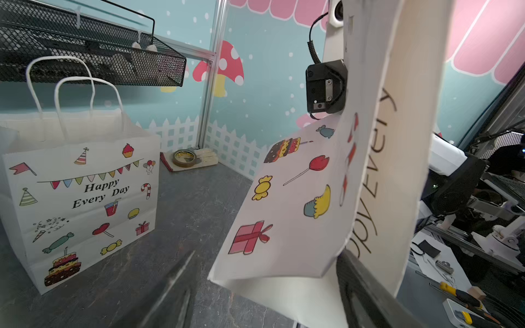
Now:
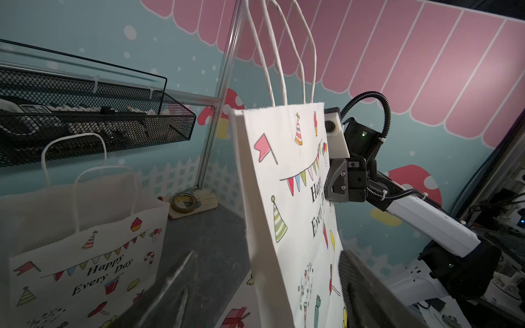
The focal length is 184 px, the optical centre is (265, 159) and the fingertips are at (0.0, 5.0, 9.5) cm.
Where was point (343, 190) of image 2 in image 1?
[329, 101]
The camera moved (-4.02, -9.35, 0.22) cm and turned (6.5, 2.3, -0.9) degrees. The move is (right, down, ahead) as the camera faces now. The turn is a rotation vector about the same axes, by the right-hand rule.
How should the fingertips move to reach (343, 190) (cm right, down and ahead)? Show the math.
Match in image 1: (329, 101)
Lens distortion: small, but non-square pixels can throw off triangulation
Depth by eye ≈ 28.3 cm
Right of the camera ≈ 12.1 cm
Down from the camera ≈ 4.5 cm
From the fingertips = (right, down, depth) − fingertips = (12.1, 4.5, 28.3) − (0.0, 5.0, 9.5) = (12.1, -0.5, 18.8) cm
Would the fingertips close on that exact spot? no
